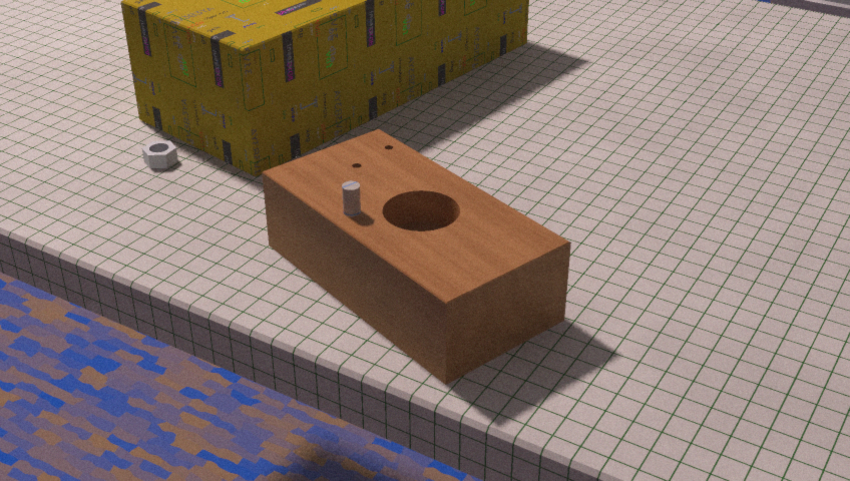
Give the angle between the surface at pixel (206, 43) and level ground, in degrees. 90°
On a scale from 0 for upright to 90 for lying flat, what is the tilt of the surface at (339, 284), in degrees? 0°
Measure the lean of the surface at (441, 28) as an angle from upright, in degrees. 0°
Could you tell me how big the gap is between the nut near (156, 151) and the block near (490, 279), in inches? 3.9 inches
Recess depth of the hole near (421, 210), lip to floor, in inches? 0.6 inches
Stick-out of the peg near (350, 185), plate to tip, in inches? 0.5 inches
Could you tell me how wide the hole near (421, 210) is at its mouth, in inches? 1.3 inches
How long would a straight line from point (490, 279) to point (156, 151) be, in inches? 9.8 inches
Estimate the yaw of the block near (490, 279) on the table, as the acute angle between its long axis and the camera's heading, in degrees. 39°
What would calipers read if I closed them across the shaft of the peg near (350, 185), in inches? 0.3 inches
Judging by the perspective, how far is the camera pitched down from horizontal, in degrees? 33°
